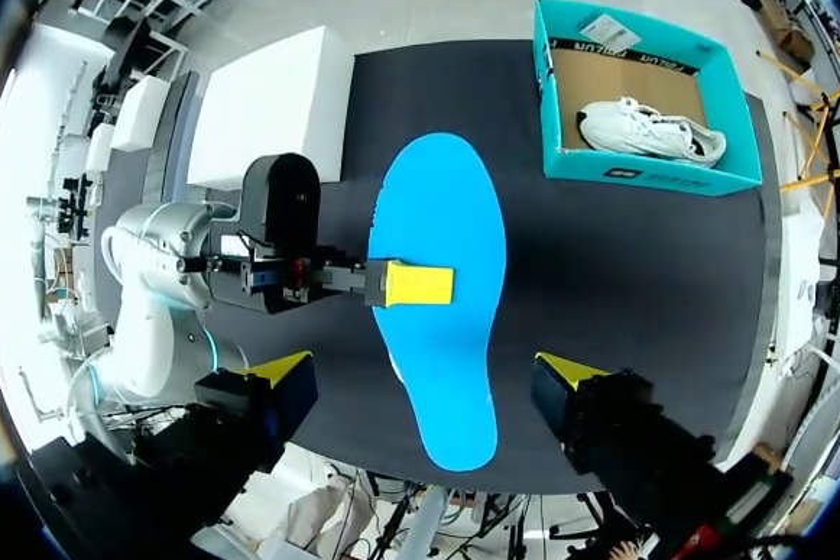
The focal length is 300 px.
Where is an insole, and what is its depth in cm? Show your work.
Position in the image: (440, 311)
Edge pixels: (365, 298), (498, 304)
Size in the image = √((498 - 365)² + (304 - 298)²) = 133 px
Real size ≈ 8.0 cm
Distance = focal length · real size / size in the image = 300 · 8.0 / 133 = 18.0 cm
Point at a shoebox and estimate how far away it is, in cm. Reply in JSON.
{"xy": [563, 65], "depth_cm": 47.5}
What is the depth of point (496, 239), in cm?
18.1
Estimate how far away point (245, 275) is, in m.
0.137
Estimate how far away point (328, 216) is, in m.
0.602
